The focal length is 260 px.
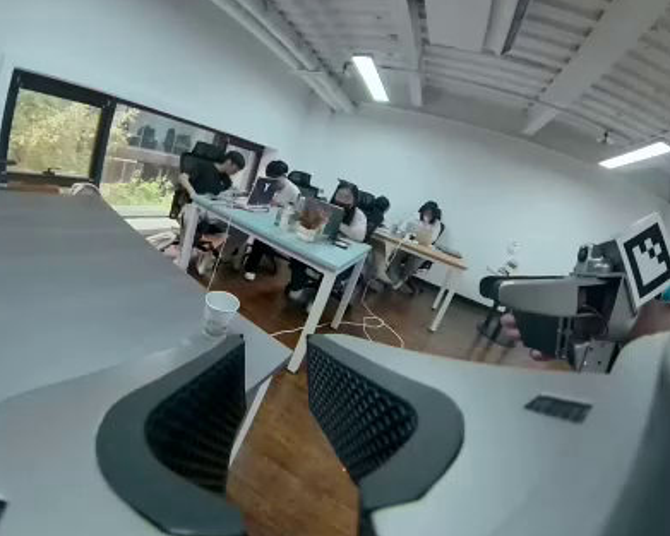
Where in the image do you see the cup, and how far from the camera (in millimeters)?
(220, 310), 487 millimeters

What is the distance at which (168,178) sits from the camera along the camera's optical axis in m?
2.43

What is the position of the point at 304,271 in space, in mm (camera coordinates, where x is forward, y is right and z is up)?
(2327, -272, -35)

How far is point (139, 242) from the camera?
0.73 m

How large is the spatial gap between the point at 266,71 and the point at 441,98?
9.474 ft

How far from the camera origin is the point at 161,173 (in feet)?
7.59

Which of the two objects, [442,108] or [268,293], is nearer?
[268,293]

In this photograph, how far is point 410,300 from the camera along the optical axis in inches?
138.17

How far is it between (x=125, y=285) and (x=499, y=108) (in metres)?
5.04

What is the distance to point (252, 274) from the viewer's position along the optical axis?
2.39 meters

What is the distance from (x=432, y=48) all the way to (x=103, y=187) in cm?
402.6

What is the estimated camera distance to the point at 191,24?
4.945 feet

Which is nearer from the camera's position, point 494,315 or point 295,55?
point 295,55

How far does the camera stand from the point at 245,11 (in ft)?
4.86

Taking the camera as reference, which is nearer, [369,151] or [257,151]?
[257,151]

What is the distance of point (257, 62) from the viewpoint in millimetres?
2546

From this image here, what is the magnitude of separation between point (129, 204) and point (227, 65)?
1.97m

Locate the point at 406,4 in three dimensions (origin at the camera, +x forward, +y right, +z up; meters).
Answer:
(1.391, 0.700, 1.988)
